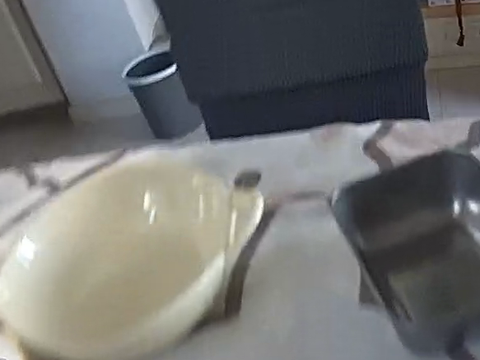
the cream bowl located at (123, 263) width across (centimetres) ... 18.1
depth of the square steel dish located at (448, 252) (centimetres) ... 39.3
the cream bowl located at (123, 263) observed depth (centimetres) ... 48.7
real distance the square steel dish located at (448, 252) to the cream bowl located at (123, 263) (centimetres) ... 24.9
